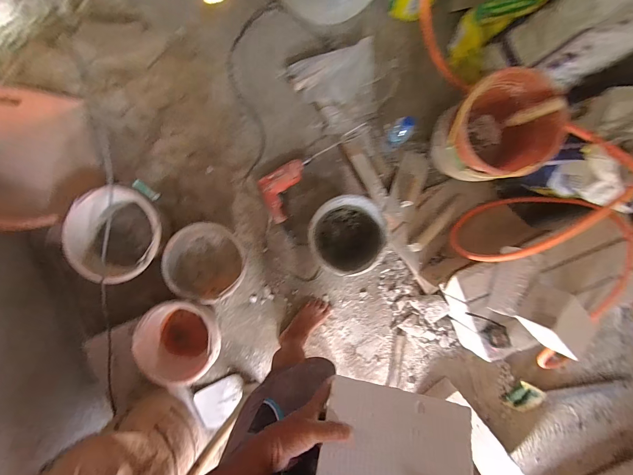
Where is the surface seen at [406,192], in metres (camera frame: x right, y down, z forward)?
(0.334, -0.167, 1.114)

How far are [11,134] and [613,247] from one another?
6.380 feet

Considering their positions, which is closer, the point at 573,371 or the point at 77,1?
the point at 77,1

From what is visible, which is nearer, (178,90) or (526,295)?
(526,295)

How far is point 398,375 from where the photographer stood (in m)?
1.141

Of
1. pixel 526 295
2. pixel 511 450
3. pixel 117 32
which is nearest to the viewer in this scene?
pixel 526 295

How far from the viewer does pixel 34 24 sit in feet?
3.456

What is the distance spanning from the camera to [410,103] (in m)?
1.259

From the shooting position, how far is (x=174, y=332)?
1.047 m

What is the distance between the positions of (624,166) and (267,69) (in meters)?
1.104

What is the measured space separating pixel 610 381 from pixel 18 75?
98.50 inches

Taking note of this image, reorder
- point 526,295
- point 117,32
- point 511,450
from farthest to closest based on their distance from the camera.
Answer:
point 511,450 > point 117,32 > point 526,295

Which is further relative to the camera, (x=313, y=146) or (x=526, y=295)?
(x=313, y=146)

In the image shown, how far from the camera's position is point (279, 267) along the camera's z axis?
111.9 centimetres

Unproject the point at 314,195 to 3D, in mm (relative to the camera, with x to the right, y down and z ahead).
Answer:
(-7, -159, 1130)

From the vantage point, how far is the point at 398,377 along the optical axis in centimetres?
114.2

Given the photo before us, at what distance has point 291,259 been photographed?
113.1cm

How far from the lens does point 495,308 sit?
0.941 metres

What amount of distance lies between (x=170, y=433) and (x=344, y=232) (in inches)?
32.08

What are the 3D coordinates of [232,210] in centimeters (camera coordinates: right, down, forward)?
(-30.6, -9.7, 109.6)

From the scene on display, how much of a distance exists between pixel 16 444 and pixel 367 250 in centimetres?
117.9

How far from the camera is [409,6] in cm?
103.2

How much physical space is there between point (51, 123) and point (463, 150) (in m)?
1.354
